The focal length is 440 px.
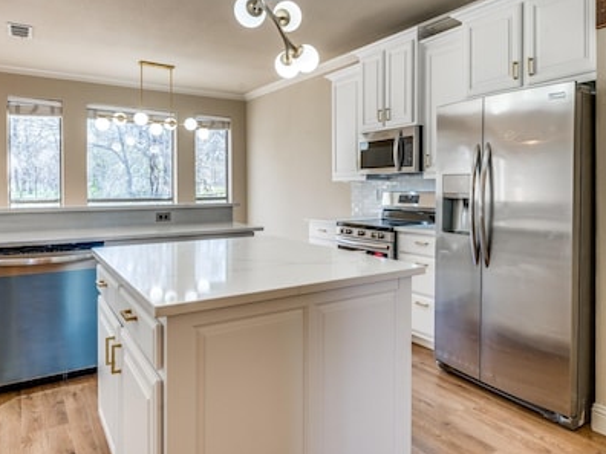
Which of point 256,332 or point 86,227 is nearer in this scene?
point 256,332

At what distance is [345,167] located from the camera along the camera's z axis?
14.5ft

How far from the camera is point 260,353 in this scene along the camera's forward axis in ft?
4.57

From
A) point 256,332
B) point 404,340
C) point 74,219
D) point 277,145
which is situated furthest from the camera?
point 277,145

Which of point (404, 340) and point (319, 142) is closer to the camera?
point (404, 340)

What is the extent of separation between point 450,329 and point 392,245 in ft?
2.77

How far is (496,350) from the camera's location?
255cm

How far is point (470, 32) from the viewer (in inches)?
113

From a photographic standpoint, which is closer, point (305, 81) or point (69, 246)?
point (69, 246)

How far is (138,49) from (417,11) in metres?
2.85

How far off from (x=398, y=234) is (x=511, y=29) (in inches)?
64.4

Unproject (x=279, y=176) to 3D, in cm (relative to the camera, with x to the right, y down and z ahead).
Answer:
(-31, -70, 602)

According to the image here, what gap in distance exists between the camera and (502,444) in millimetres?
2145

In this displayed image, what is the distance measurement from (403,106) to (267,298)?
2715 millimetres

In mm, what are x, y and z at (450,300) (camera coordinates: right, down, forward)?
(950, 465, 2830)

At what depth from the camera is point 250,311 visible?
1361mm

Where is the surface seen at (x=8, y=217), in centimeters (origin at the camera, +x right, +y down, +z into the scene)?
(-203, -7, 318)

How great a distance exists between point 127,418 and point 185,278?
0.55 metres

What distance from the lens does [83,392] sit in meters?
2.84

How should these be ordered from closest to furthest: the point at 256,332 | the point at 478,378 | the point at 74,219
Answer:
the point at 256,332 < the point at 478,378 < the point at 74,219

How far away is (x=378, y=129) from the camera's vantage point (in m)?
3.88

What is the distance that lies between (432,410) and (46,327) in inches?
93.1

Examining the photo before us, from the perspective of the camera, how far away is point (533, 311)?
2.33 m
